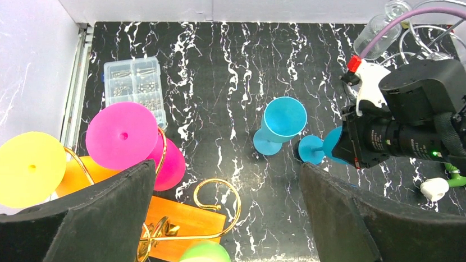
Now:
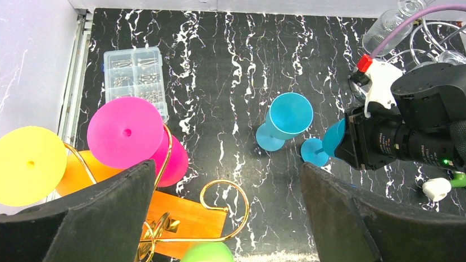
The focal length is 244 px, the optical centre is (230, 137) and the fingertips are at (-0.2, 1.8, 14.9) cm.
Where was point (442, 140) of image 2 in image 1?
[429, 133]
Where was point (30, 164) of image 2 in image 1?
[31, 168]
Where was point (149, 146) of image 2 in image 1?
[145, 148]
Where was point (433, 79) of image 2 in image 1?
[416, 74]
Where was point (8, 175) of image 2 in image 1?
[11, 179]
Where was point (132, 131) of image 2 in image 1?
[128, 134]
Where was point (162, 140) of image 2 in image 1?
[157, 142]
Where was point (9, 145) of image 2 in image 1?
[12, 149]
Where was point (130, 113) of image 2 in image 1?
[126, 117]
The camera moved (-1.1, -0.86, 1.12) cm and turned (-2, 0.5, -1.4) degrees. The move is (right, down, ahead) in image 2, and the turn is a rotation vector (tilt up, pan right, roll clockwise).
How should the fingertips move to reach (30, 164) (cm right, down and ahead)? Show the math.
Match in image 1: (31, 168)
Lens distortion: small
Without the rotation = (31, 168) rotated by (2, -0.5, 1.4) degrees = (28, 155)
Disparity in y = 155 − 164 = -9 px, too small to triangulate
Depth by eye ≈ 22.9 cm
Right of the camera ≈ -19.1 cm
Down from the camera ≈ 2.6 cm
From the fingertips = (right, down, depth) − fingertips = (-19.1, 2.6, 22.9) − (-0.2, 1.8, 14.9) = (-18.9, 0.8, 8.0) cm
Is that point where the fingertips would close? no
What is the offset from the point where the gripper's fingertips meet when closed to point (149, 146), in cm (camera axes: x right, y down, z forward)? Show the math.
Match in image 1: (145, 148)
Lens distortion: small
Without the rotation = (145, 148) rotated by (2, -0.5, 1.4) degrees = (143, 137)
Disparity in y = 137 − 146 = -9 px, too small to triangulate
Depth by eye ≈ 23.8 cm
Right of the camera = (x − centre x) × depth / focal length = (149 − 230) × 23.8 / 244 = -7.9 cm
Down from the camera = (y − centre y) × depth / focal length = (146 − 137) × 23.8 / 244 = 0.9 cm
From the fingertips = (right, down, depth) − fingertips = (-7.9, 0.9, 23.8) − (-0.2, 1.8, 14.9) = (-7.7, -0.9, 8.9) cm
Is that point where the fingertips would close? no
